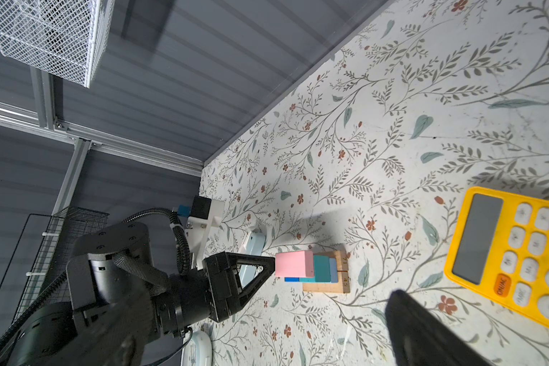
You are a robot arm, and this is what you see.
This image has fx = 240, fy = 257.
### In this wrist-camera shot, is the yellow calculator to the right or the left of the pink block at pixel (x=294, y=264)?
Right

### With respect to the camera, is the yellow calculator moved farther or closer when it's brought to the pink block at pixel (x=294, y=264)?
Farther

